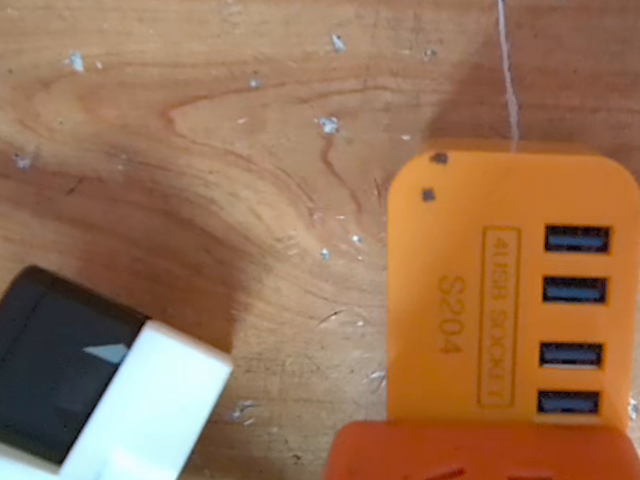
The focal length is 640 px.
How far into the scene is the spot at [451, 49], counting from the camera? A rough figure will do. Estimated at 15 centimetres.
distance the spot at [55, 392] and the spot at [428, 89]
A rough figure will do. About 10 centimetres apart.
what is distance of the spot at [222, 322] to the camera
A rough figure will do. I'd say 18 centimetres.
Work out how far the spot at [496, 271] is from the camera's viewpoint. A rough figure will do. Estimated at 11 centimetres.
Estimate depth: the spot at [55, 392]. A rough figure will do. Somewhere near 15 centimetres.
